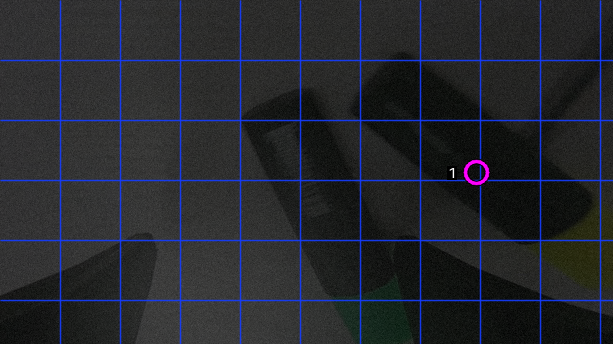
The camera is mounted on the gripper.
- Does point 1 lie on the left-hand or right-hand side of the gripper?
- Right
